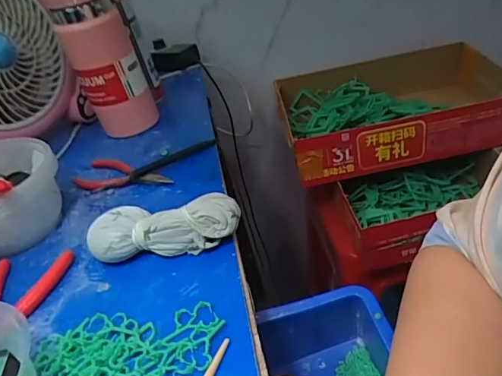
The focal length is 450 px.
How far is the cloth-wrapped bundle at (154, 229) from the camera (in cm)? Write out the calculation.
Edges: (86, 242), (240, 217)
True size ~ 14.4 cm
Apparent size = sqrt((240 - 86)**2 + (242 - 217)**2) = 156 px
Depth = focal length * true size / apparent size = 450 * 14.4 / 156 = 41.5 cm
